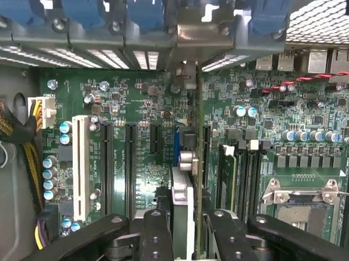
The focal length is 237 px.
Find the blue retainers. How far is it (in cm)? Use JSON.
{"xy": [145, 0], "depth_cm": 7.4}
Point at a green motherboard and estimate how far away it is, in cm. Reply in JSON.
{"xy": [139, 99], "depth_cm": 19.9}
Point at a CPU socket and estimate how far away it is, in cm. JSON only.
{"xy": [304, 203], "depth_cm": 21.7}
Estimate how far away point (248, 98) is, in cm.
20.5
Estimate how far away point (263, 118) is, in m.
0.207
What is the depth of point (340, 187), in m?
0.219
